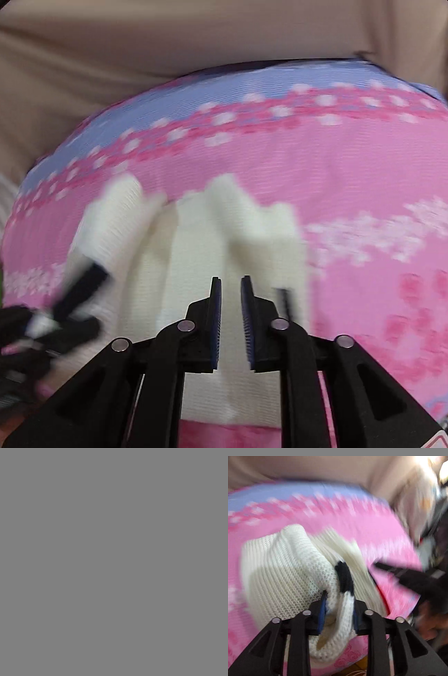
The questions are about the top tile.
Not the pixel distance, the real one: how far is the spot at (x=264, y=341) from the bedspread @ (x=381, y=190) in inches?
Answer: 10.7
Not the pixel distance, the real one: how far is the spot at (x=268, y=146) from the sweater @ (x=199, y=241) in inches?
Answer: 7.4
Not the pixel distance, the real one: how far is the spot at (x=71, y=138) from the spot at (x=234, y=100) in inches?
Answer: 24.9
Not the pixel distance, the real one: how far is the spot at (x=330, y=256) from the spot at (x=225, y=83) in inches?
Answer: 17.3
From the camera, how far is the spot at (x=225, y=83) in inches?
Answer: 16.8
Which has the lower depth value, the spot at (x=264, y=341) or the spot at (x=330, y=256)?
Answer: spot at (x=264, y=341)
